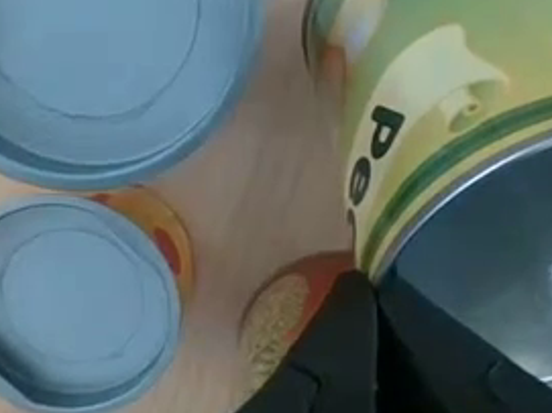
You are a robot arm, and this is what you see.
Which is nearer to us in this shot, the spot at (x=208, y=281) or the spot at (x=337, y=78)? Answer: spot at (x=337, y=78)
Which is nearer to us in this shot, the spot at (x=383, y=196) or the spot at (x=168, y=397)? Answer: spot at (x=383, y=196)
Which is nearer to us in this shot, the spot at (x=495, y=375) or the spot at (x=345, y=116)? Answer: spot at (x=495, y=375)
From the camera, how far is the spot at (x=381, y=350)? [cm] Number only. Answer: 8.6
